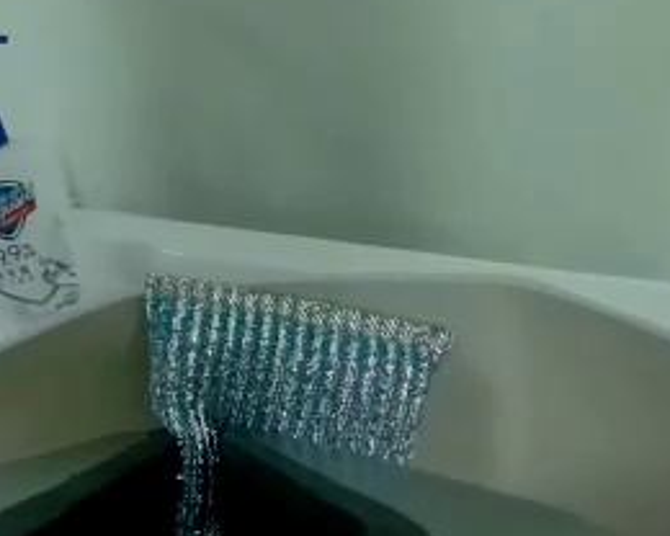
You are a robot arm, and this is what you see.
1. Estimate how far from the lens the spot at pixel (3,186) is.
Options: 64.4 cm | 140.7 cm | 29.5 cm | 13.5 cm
13.5 cm
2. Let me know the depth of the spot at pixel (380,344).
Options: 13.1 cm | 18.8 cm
13.1 cm
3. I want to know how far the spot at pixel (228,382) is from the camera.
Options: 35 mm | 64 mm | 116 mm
116 mm
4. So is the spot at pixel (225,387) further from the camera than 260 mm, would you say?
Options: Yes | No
No
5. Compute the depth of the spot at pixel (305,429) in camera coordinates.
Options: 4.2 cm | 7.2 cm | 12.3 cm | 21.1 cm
12.3 cm
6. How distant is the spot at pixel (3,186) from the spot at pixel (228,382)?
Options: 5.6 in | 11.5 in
5.6 in
